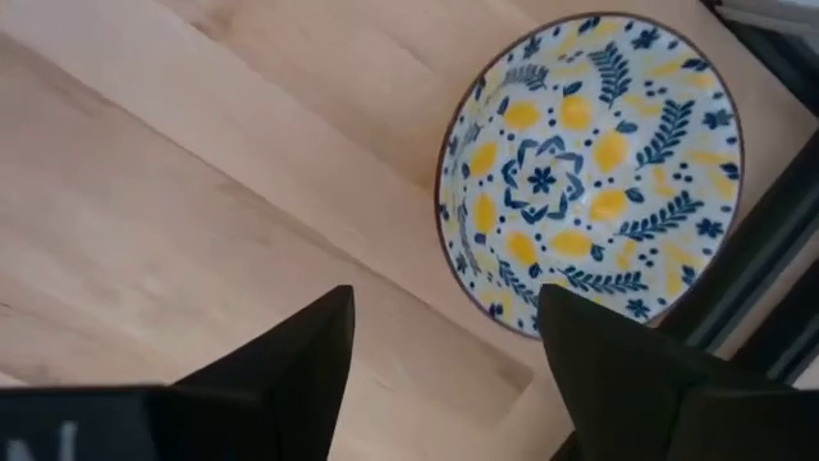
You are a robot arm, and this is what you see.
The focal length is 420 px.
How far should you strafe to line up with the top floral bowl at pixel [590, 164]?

0.068 m to the right

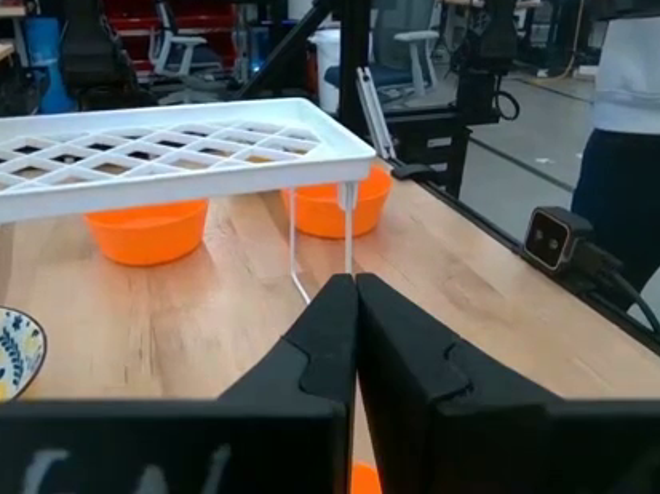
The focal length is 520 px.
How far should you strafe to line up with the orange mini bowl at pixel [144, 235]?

0.153 m to the left

